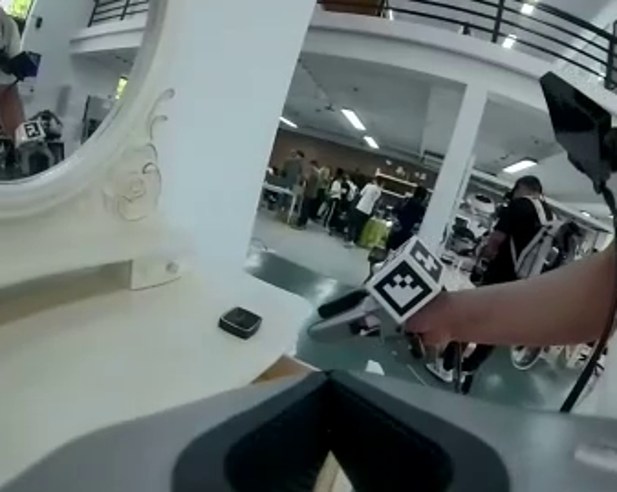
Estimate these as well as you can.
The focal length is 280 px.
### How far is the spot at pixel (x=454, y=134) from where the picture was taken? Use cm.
232.8

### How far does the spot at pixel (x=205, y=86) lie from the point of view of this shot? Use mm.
641

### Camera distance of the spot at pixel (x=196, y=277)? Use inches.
26.2

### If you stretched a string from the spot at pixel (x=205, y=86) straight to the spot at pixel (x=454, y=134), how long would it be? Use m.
2.449

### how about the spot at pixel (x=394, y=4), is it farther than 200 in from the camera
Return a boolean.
false

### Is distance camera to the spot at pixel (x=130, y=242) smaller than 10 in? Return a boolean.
false

